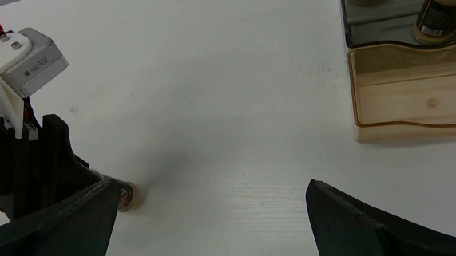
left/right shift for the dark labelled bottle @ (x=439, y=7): 20 cm right
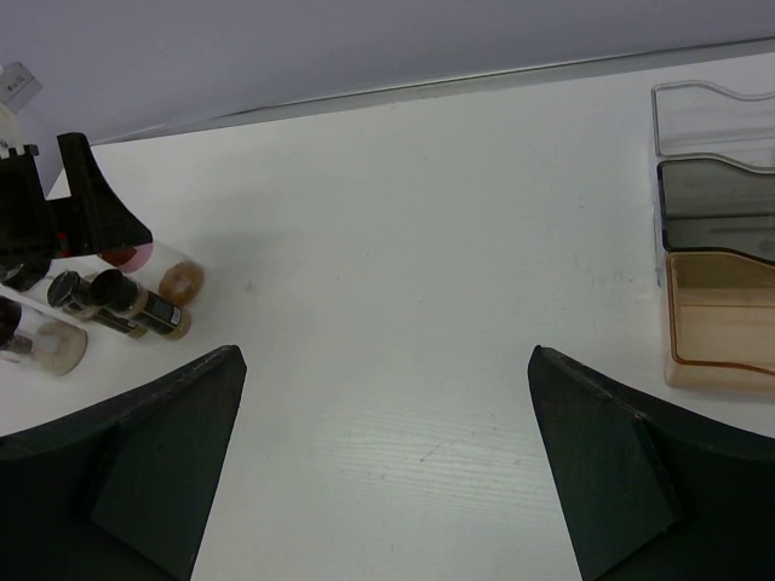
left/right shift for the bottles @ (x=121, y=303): 26 cm left
